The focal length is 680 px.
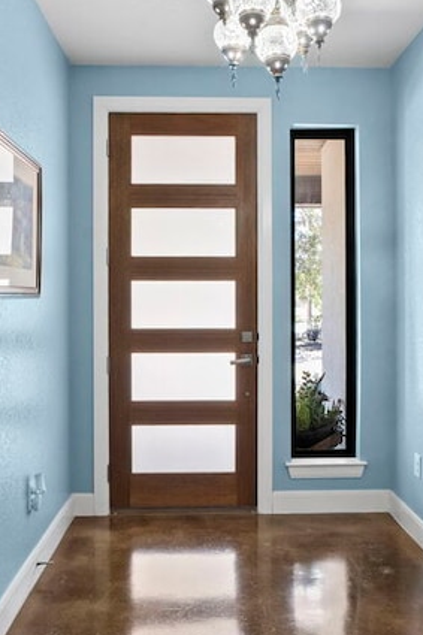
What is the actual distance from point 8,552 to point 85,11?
8.17 ft

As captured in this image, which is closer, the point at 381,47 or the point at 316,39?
the point at 316,39

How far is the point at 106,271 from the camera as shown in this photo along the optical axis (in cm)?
402

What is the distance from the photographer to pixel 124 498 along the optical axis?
4099 mm

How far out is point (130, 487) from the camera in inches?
161

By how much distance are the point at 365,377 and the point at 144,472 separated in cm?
145

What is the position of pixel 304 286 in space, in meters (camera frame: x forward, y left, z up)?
(4.34, -0.59, 0.20)

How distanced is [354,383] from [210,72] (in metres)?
2.07

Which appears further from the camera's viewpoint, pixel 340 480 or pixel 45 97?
pixel 340 480

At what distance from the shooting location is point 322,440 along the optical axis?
14.1ft

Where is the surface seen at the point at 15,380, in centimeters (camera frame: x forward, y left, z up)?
(283, 81, -26)

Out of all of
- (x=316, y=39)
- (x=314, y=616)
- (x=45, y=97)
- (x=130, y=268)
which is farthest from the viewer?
(x=130, y=268)

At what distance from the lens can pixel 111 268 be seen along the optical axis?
4063mm

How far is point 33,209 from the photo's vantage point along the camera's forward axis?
3.09m

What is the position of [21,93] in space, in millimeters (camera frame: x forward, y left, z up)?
(2940, 822, 973)

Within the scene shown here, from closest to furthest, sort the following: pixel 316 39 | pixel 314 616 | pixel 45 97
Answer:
pixel 316 39 < pixel 314 616 < pixel 45 97

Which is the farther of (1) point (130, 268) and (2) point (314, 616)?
(1) point (130, 268)

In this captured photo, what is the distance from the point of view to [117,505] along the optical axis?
161 inches

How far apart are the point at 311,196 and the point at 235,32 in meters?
2.44

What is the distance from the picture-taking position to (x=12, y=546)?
278 cm

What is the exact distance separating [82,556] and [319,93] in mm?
2928

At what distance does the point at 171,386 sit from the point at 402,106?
6.92 ft

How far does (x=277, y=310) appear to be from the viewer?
4060 millimetres
